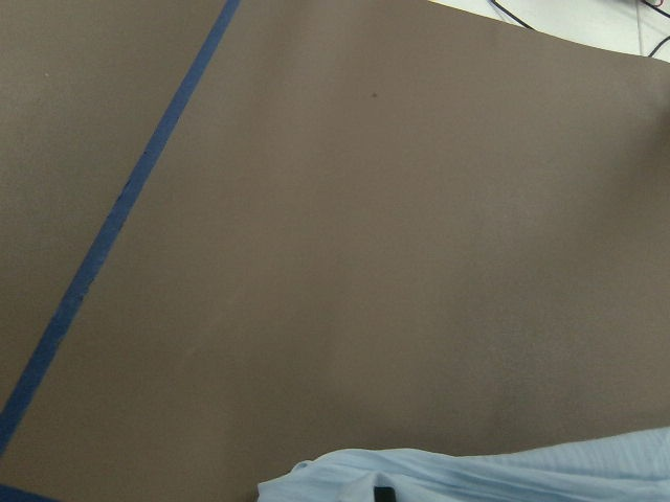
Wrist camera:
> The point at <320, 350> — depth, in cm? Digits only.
25
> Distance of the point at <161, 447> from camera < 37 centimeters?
Yes
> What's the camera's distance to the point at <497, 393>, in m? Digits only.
0.26
